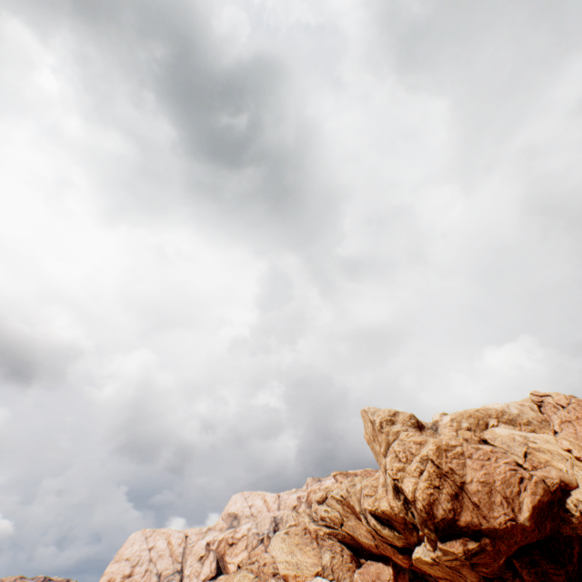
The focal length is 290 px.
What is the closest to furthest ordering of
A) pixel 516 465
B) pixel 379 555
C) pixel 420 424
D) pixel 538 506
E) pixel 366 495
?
1. pixel 538 506
2. pixel 516 465
3. pixel 420 424
4. pixel 366 495
5. pixel 379 555

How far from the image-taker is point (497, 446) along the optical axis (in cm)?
4991

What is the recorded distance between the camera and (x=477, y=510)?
42656 mm

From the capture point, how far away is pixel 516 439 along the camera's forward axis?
170ft

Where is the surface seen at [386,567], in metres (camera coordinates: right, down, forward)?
(22.81, 65.84, 69.19)

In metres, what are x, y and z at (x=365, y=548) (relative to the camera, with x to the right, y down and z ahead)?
(19.37, 67.39, 76.06)

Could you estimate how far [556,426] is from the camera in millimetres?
52625

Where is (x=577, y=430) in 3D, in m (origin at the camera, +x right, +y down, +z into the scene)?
(49.24, 23.95, 49.94)

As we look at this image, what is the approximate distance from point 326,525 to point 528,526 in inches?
2146

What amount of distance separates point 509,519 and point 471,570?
576 inches

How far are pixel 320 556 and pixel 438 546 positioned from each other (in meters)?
48.7

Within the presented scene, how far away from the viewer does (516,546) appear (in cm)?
4278

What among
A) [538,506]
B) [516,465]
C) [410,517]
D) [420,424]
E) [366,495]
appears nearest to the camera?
[538,506]

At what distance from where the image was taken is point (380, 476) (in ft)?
235

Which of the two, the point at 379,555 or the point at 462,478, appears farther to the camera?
the point at 379,555

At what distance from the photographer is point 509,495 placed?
4197 cm

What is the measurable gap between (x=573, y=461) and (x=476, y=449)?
14515mm

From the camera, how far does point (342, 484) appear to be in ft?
258

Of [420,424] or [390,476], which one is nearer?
[390,476]

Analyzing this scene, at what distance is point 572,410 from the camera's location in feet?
173

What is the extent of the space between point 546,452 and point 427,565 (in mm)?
34061

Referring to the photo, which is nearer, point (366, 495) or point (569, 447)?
point (569, 447)

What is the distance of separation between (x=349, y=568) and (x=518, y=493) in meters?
55.1
